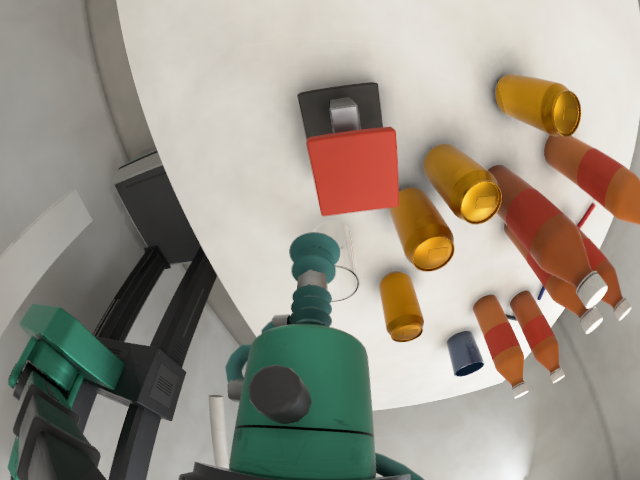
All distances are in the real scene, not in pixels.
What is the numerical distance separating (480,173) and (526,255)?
209mm

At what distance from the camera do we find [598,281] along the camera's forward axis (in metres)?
0.133

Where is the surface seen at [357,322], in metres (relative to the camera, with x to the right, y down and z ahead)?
(0.082, 0.181, 0.536)

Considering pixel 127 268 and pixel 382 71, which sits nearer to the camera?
pixel 382 71

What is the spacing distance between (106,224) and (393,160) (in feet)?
4.100

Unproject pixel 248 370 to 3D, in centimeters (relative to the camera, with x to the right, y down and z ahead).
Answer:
(-2.1, 3.7, 6.5)

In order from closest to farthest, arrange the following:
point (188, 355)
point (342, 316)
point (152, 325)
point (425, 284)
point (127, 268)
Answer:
point (425, 284)
point (342, 316)
point (127, 268)
point (152, 325)
point (188, 355)

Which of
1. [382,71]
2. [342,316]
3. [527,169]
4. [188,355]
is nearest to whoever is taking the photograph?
[382,71]

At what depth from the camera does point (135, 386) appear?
0.442 meters

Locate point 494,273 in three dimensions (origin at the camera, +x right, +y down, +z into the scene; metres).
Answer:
(0.365, 0.070, 0.444)

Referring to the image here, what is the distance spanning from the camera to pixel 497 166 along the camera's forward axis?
301 millimetres

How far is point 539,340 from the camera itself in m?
0.377

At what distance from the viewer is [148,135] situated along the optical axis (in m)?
0.954

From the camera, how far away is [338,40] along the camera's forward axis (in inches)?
9.01

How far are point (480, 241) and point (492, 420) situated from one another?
7.087 feet

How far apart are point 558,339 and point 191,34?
3338 mm

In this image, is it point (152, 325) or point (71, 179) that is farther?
point (152, 325)

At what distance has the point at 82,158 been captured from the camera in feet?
2.374

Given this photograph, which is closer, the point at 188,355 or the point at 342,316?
the point at 342,316

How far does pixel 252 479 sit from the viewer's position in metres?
0.030

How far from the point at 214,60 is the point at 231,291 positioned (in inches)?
16.13

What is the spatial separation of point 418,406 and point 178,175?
2.307 m

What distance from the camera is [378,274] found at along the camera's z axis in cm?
44.5
